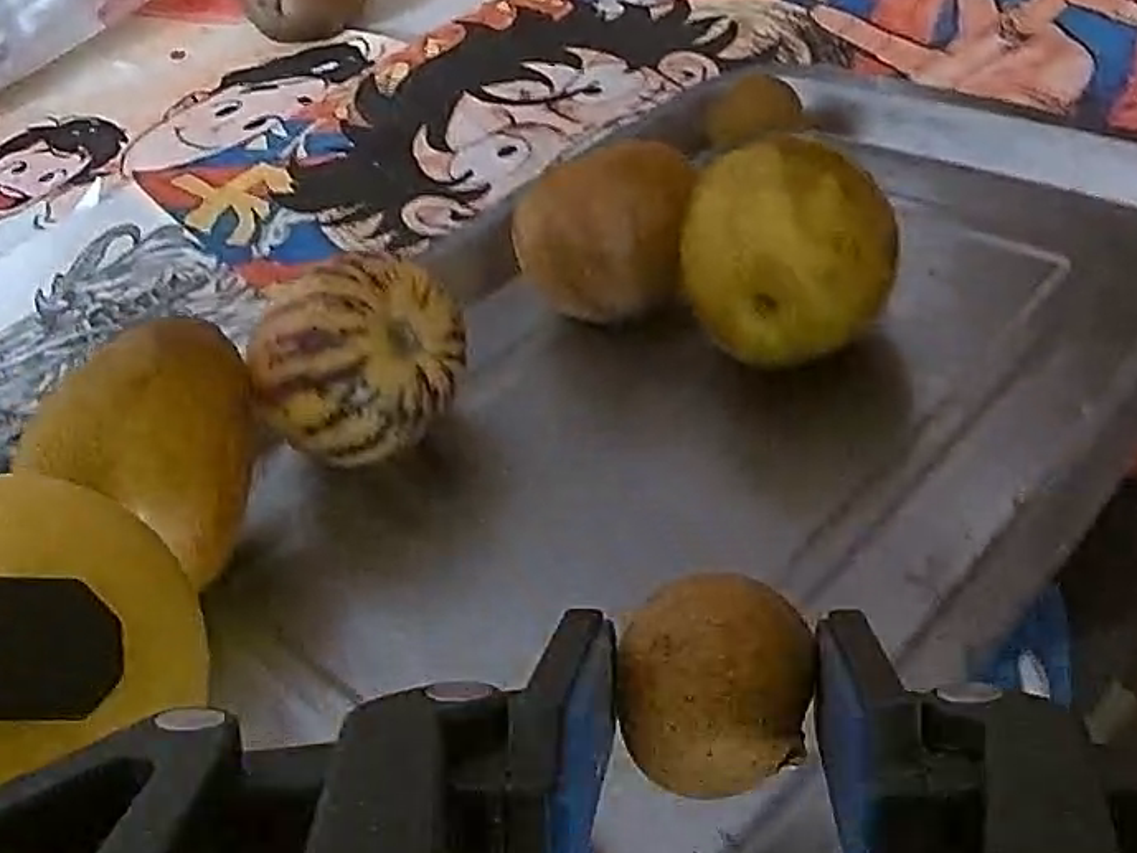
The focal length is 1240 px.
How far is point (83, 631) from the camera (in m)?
0.16
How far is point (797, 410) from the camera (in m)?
0.28
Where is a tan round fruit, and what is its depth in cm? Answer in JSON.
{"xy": [604, 231], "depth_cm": 29.8}
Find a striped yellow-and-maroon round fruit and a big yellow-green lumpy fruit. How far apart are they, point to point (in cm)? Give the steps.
Striped yellow-and-maroon round fruit: at (357, 363), depth ≈ 25.9 cm
Big yellow-green lumpy fruit: at (789, 249), depth ≈ 26.6 cm
Gap in the image plane ≈ 9.6 cm
Depth gap = 26.6 - 25.9 = 0.7 cm
Distance = √(gap in the image plane² + depth gap²) = √(9.6² + 0.7²) = 9.6 cm
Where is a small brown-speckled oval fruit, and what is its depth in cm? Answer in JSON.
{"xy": [715, 703], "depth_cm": 13.0}
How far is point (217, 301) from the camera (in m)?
0.36
